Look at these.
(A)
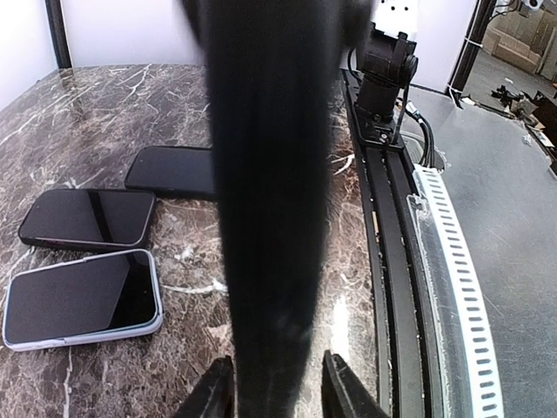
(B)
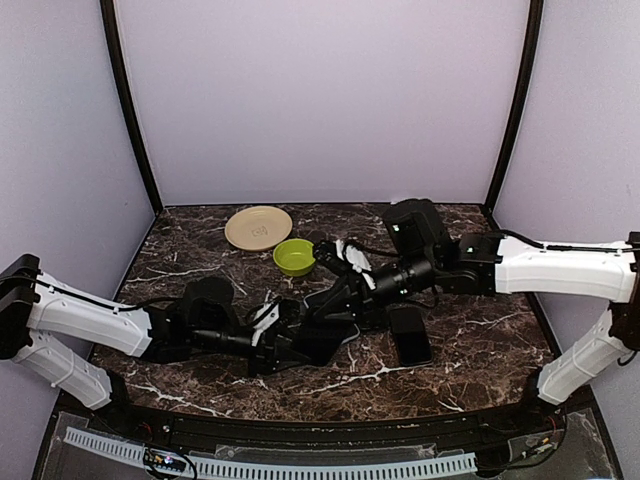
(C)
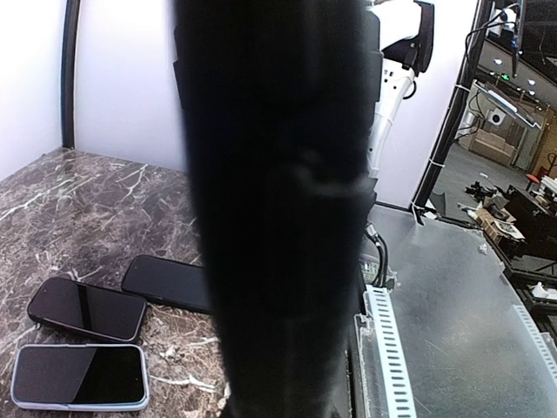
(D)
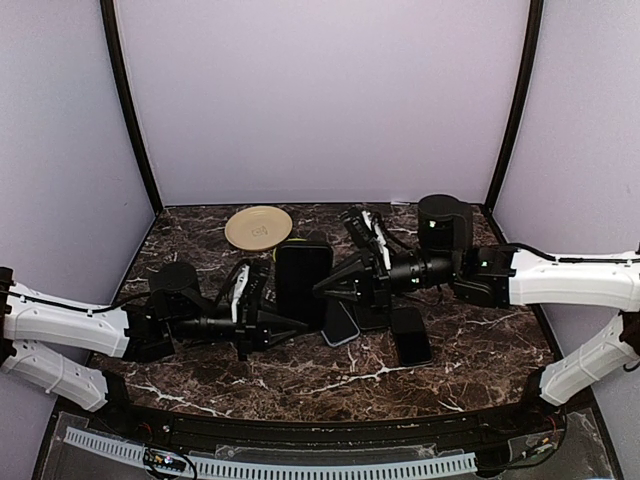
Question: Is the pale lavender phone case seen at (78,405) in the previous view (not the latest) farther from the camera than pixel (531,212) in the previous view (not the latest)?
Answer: No.

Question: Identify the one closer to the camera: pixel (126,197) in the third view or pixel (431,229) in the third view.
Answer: Pixel (126,197) in the third view.

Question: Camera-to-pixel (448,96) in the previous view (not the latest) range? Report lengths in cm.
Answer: 59.3 centimeters.

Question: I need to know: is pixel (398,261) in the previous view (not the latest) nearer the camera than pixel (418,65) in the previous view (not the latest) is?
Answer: No.

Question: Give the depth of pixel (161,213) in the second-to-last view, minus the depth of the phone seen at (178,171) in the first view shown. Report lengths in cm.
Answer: 21.0 centimeters.

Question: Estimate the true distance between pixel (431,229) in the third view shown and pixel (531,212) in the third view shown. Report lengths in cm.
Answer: 288.5 centimeters.

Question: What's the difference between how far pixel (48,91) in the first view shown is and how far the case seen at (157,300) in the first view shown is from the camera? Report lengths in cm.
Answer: 26.8 centimeters.

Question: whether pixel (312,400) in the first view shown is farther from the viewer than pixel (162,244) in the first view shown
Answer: No.

